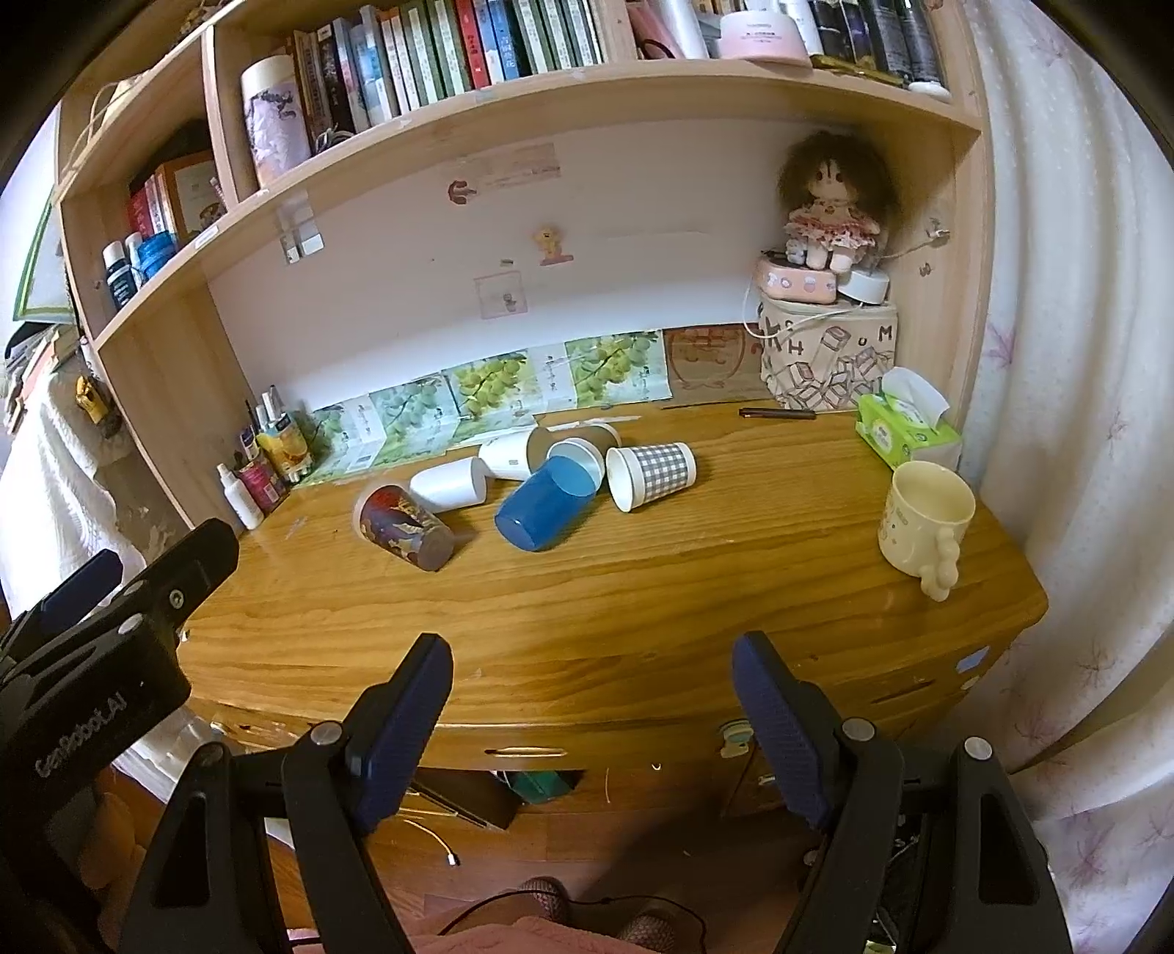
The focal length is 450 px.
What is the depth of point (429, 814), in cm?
72.6
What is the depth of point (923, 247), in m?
0.392
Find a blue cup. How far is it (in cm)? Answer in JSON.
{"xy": [532, 518], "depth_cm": 46.6}
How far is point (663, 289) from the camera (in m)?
0.623
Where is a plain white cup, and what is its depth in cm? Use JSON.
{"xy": [577, 448], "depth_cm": 50.6}
